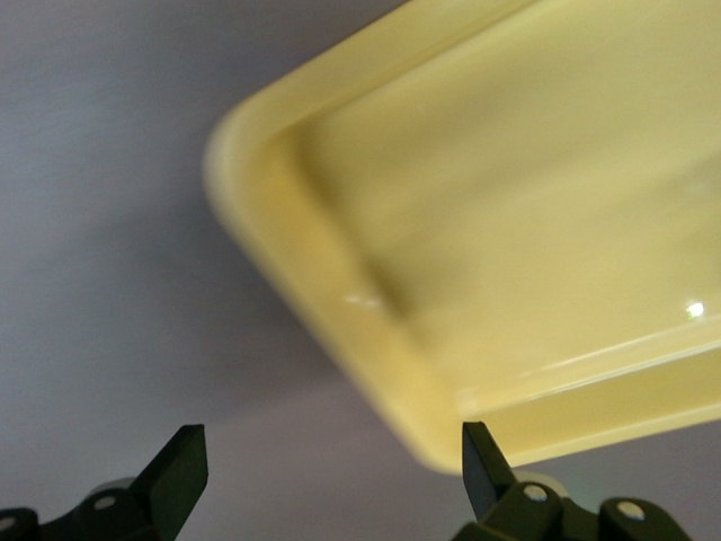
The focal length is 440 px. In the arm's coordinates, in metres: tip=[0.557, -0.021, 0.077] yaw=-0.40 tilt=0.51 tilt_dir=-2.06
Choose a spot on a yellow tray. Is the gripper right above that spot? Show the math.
Yellow tray: pixel (477, 192)
Spot straight below the gripper: (344, 322)
Gap right in the picture: about 0.060 m
Gap up in the picture: about 0.058 m
Picture right, in the arm's axes = (cos(yaw), sin(yaw)) = (cos(-0.40), sin(-0.40)) = (0.921, -0.389)
Picture up, in the arm's axes = (-sin(yaw), cos(yaw)) = (0.389, 0.921)
Move = gap right * picture right + gap up * picture up = 0.060 * (0.921, -0.389) + 0.058 * (0.389, 0.921) = (0.078, 0.030) m
Goal = tip + move = (0.557, -0.021) + (0.078, 0.030) = (0.635, 0.009) m
Distance to move = sqrt(0.078^2 + 0.030^2) = 0.084 m
Lined up (within 0.02 m)? 0.084 >= 0.02, so no
